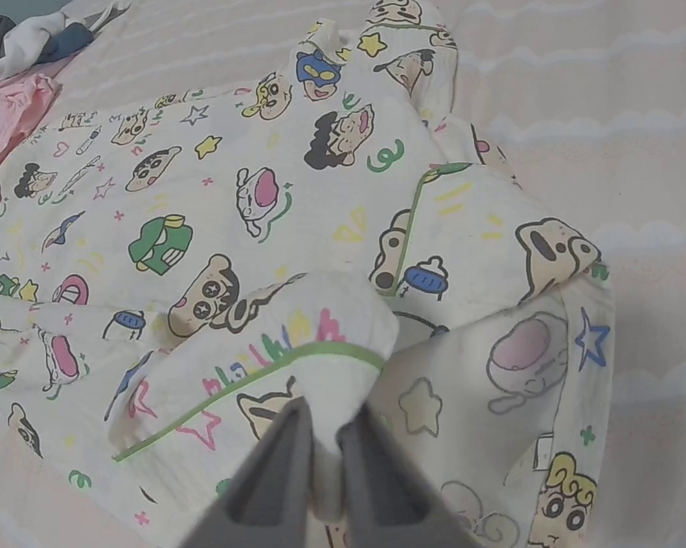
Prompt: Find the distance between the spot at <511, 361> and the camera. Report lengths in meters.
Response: About 0.143 meters.

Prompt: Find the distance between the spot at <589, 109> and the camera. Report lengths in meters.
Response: About 0.179 meters.

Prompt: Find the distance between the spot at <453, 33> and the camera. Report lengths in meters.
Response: About 0.233 meters.

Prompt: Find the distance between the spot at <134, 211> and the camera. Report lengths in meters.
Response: About 0.222 meters.

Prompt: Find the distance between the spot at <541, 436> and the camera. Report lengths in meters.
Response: About 0.128 meters.

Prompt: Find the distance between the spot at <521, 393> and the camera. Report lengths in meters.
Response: About 0.137 meters.

